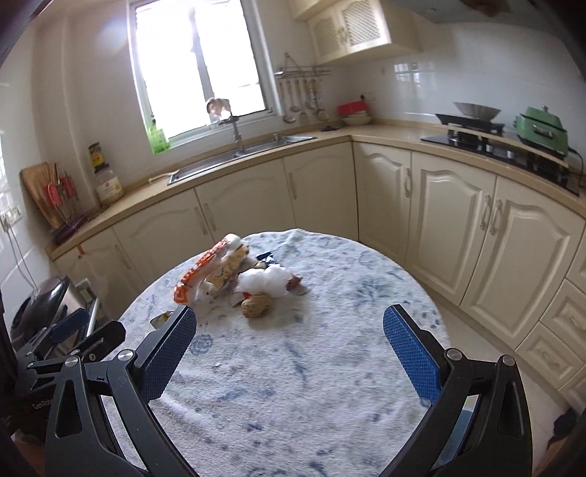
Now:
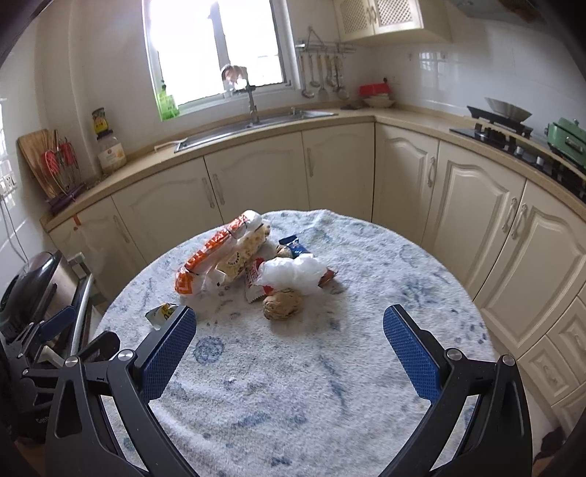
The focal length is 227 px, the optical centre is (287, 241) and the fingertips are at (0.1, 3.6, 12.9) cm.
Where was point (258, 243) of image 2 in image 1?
[239, 260]
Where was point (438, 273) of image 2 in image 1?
[393, 272]
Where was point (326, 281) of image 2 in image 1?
[292, 285]
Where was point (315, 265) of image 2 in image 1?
[280, 272]
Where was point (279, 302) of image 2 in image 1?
[253, 302]
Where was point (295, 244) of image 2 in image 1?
[269, 259]
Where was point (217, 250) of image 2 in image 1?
[206, 267]
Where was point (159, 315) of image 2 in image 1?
[161, 320]
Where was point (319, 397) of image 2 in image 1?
[285, 374]
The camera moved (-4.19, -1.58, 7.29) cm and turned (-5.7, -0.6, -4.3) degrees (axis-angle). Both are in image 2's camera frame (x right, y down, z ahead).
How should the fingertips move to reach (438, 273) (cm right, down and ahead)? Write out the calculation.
Same point in image 1: (393, 272)
Lens distortion: too large to triangulate
Depth ~ 26.7 cm
Right of the camera ~ 21.4 cm
Down from the camera ~ 4.6 cm
From the fingertips = (right, down, depth) - fingertips = (21.4, 4.6, 26.7) - (0.1, 3.6, 12.9) = (21.3, 1.0, 13.8) cm
If I closed now, would that point be between the fingertips? no
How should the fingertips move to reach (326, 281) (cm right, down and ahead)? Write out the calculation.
Same point in image 1: (292, 285)
Lens distortion: small
Without the rotation = (292, 285) rotated by (5.7, 0.6, 4.3) degrees = (292, 262)
Parallax in x = 292 - 326 = -34 px
Pixels from centre = 292 - 287 = 5 px
Depth = (focal length * move right - pixels from centre * move ahead) / parallax = (227 * (-4.19) - 5 * 7.29) / (-34) = (-951.13 - 36.45) / (-34) = -987.58 / (-34) = 29.0 cm
Right of the camera = (x - centre x) * depth / focal length = (326 - 287) * 29.0 / 227 = 5.0 cm
Down from the camera = (y - centre y) * depth / focal length = (281 - 241) * 29.0 / 227 = 5.1 cm
From the fingertips = (right, down, depth) - fingertips = (5.0, 5.1, 29.0) - (0.1, 3.6, 12.9) = (4.9, 1.5, 16.1) cm
If I closed now, would that point be between the fingertips? no
